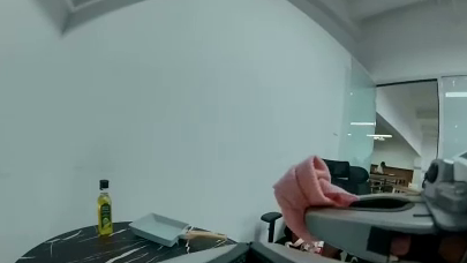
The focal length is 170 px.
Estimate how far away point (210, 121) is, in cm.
104.0
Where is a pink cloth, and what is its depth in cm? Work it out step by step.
Pixel: (304, 188)
Edge pixels: (285, 221), (329, 178)
Size in pixels = sqrt((329 - 285)^2 + (221 - 178)^2) = 62 px
Actual size: about 5.7 cm
Depth = focal length * actual size / size in pixels = 170 * 5.7 / 62 = 15.6 cm
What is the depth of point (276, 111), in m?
1.30
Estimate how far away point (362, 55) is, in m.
2.19
